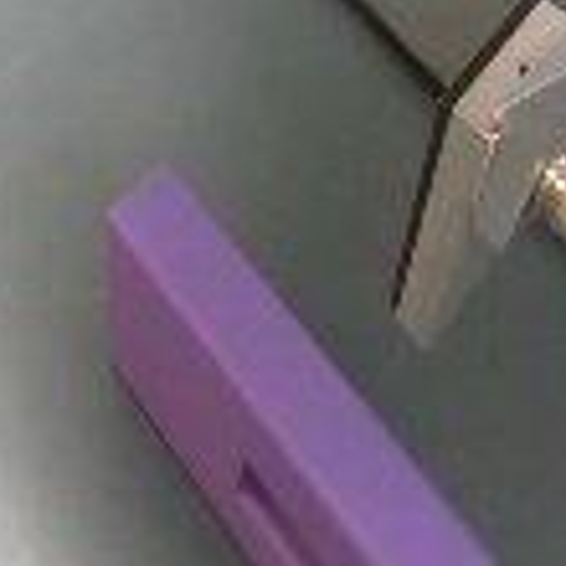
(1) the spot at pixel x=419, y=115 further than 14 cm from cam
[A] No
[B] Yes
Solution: B
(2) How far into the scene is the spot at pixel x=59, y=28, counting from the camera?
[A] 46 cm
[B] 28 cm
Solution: B
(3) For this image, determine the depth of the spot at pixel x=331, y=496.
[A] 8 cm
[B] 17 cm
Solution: B
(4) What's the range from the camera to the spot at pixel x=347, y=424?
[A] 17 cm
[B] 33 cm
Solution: A
